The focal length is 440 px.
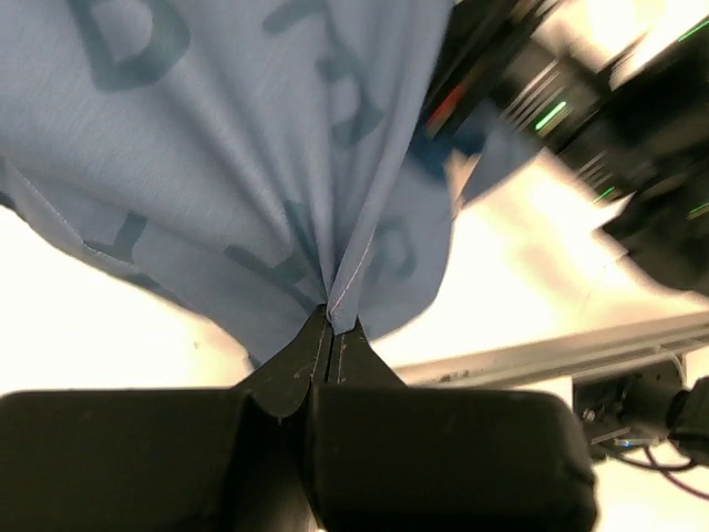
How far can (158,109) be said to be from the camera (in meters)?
0.23

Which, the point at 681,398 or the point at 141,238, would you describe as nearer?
the point at 141,238

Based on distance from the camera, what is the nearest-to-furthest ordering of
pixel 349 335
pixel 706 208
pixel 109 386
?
pixel 349 335 → pixel 706 208 → pixel 109 386

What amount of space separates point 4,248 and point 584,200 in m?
0.54

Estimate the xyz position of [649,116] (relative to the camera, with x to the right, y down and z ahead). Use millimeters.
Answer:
(149, -78, 218)

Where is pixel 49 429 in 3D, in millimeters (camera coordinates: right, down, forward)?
(-23, 12, 32)

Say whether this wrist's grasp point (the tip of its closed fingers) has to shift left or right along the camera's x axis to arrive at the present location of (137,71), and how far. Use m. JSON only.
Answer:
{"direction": "left", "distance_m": 0.109}

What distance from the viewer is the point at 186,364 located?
33.3 cm

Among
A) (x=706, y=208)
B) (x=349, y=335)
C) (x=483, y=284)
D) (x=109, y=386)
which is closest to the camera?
(x=349, y=335)

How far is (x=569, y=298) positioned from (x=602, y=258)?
70mm

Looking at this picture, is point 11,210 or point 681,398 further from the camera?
point 681,398

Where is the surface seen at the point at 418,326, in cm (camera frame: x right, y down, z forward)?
(6.1, 5.4, 41.5)

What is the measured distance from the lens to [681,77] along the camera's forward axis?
0.20m

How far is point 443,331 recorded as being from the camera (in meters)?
0.43

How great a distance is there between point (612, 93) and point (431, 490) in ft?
0.88

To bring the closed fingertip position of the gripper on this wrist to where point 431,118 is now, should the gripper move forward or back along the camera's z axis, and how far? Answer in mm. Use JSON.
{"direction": "forward", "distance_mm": 132}

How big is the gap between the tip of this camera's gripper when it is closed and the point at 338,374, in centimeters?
6.1

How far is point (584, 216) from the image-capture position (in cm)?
50.0

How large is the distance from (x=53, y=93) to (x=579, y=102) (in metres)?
0.28

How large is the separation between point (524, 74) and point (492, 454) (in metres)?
0.26

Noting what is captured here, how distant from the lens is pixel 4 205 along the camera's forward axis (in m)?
0.28

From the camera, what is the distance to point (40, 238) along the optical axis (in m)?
0.29

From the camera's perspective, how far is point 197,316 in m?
0.34

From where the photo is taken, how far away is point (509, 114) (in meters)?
0.26

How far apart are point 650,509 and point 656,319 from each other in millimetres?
255

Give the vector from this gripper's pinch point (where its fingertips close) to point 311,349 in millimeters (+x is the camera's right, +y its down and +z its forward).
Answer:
(-4, 2, -46)

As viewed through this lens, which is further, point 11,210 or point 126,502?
point 11,210
